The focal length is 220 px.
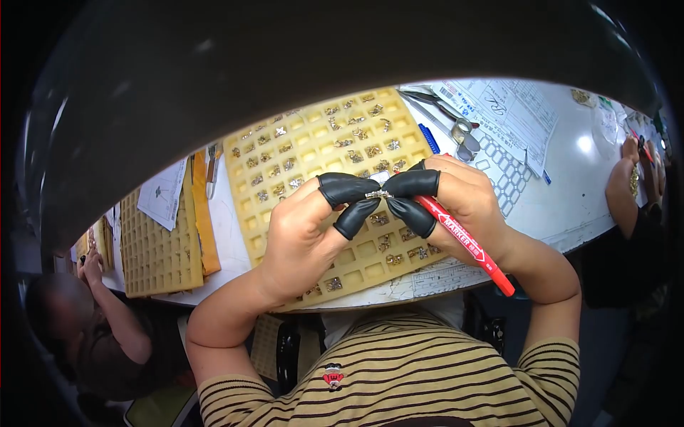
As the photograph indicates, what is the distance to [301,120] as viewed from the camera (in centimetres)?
26.9

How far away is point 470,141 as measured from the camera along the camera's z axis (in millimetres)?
223

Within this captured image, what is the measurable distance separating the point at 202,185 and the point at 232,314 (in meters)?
0.198

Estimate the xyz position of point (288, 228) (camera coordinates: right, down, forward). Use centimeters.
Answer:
(-3.9, 0.9, 14.5)

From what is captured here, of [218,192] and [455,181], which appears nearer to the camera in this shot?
[455,181]

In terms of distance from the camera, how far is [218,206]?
11.22 inches

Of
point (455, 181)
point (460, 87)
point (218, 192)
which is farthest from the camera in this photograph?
point (218, 192)

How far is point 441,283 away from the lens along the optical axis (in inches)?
9.35

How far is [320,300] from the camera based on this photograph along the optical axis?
0.800ft

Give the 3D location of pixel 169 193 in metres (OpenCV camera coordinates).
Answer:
(-0.267, -0.032, 0.251)

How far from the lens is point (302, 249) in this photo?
15.2 centimetres

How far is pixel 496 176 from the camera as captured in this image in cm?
23.9

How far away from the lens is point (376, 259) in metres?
0.237

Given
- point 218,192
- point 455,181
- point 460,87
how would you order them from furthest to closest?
1. point 218,192
2. point 460,87
3. point 455,181

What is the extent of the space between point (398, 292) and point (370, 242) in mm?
70

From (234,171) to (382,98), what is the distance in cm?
22.8

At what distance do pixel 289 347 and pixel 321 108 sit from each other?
0.490m

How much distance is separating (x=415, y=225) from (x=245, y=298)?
167 mm

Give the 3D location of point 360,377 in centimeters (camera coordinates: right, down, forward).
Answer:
(1.5, 16.5, 17.6)

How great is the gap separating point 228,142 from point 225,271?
18.9cm

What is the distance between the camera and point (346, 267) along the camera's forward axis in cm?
24.2

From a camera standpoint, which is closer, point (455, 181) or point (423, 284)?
point (455, 181)
